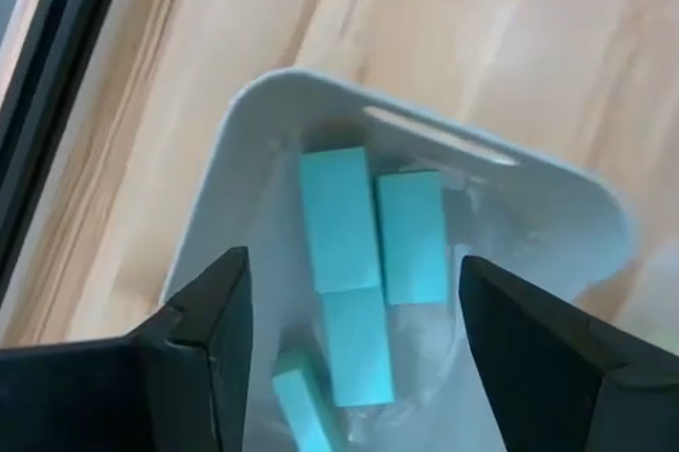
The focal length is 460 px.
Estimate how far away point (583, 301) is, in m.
0.230
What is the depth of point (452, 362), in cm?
23.1
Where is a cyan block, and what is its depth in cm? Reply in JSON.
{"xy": [352, 308], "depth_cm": 21.5}
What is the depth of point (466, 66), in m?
0.224
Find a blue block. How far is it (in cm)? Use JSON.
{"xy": [339, 222], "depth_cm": 19.8}
